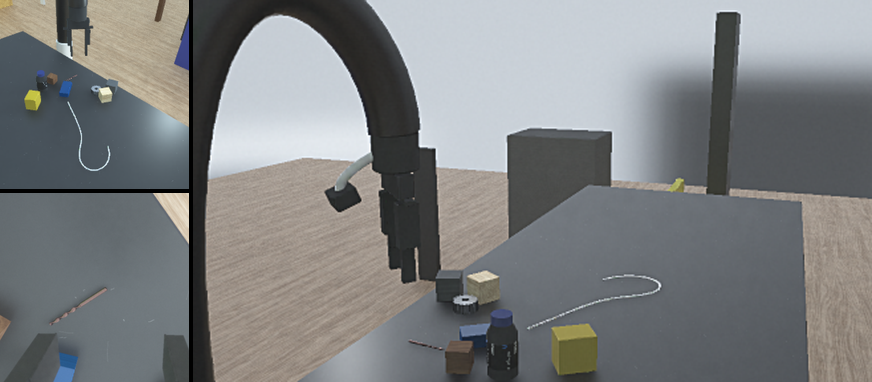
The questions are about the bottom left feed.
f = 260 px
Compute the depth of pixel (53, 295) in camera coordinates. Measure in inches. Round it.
10 inches
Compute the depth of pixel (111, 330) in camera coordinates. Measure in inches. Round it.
10 inches
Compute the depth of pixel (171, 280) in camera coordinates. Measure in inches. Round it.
9 inches
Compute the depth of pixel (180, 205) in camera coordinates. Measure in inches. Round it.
34 inches
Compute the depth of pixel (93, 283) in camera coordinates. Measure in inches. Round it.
9 inches
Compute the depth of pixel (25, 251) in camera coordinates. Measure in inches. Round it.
9 inches
